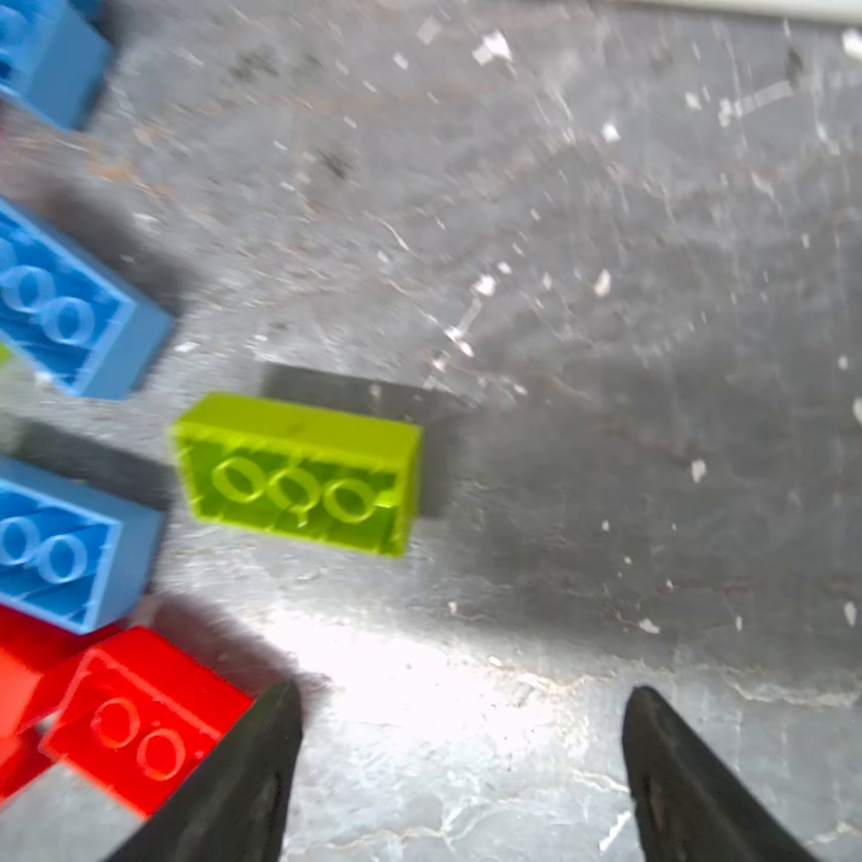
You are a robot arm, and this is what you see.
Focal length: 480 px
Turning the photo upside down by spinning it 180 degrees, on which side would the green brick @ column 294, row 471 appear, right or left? Right.
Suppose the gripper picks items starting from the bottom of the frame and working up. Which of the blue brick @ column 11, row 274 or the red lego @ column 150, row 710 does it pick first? The red lego.
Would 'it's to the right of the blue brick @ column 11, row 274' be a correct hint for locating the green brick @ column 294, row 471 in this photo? Yes.
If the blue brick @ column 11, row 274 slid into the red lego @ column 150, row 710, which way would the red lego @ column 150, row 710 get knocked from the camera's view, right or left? Right.
